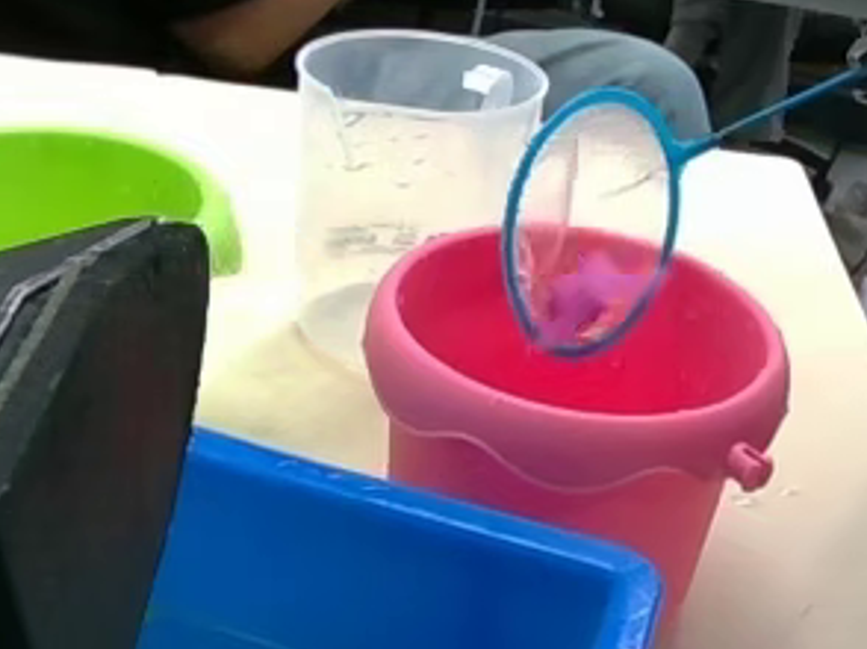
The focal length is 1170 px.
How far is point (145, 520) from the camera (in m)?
0.08
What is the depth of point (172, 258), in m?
0.09
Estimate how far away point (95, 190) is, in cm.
37.4
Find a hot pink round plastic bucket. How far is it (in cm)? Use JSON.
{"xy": [620, 446], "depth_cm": 26.5}
